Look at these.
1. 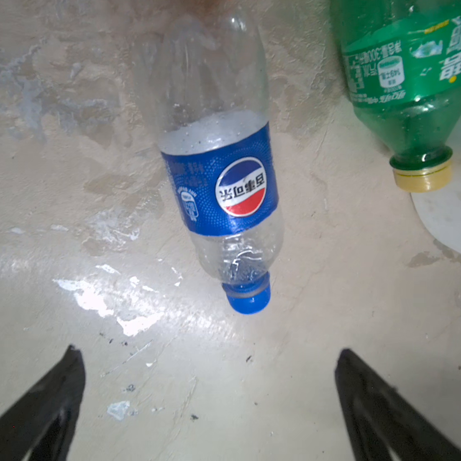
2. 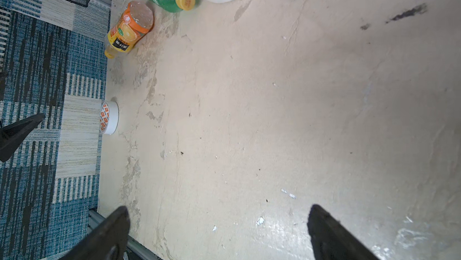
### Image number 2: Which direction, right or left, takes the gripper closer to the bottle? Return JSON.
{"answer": "left"}

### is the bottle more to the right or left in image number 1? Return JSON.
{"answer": "right"}

